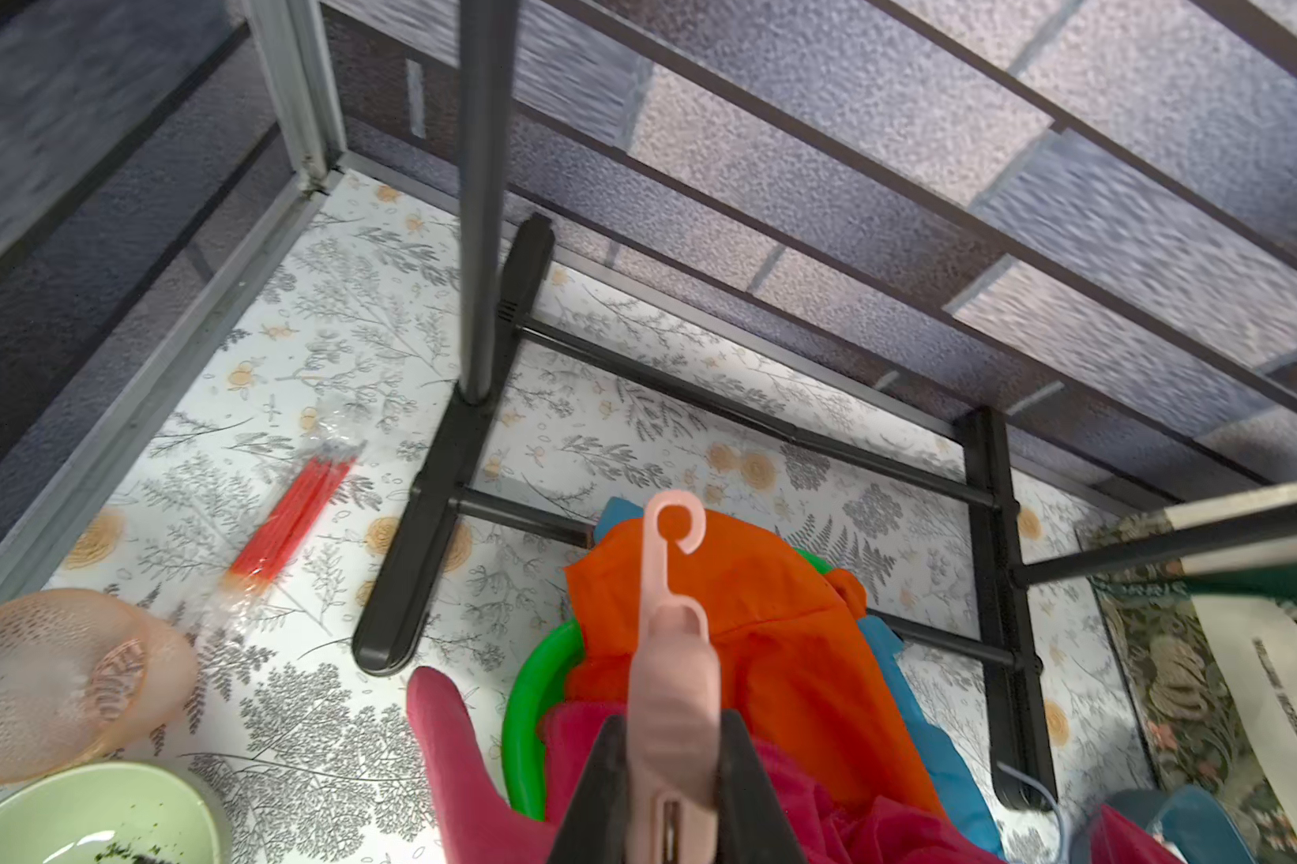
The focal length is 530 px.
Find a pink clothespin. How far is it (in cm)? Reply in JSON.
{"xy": [663, 675], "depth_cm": 8.0}
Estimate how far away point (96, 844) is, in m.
0.285
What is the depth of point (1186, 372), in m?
0.547
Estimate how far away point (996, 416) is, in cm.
63.4
